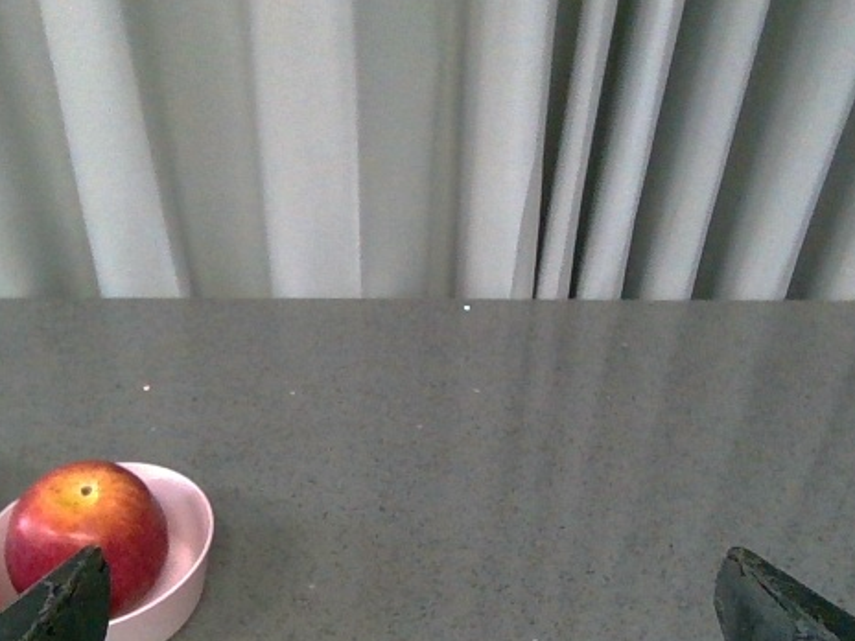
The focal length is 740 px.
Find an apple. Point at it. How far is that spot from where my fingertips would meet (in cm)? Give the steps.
Where the fingertips would meet: pixel (410, 567), depth ≈ 10.0 cm
Apple: pixel (87, 503), depth ≈ 35.1 cm
Forward = object depth - fingertip depth = 35.1 - 10.0 = 25.1 cm
Right of the fingertips ≈ -13.5 cm
Down from the fingertips ≈ 2.6 cm
Distance = √(forward² + right² + down²) = √(25.1² + (-13.5)² + 2.6²) = 28.6 cm
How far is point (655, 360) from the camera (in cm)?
63.5
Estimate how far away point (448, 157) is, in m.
0.666
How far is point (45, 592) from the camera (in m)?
0.087
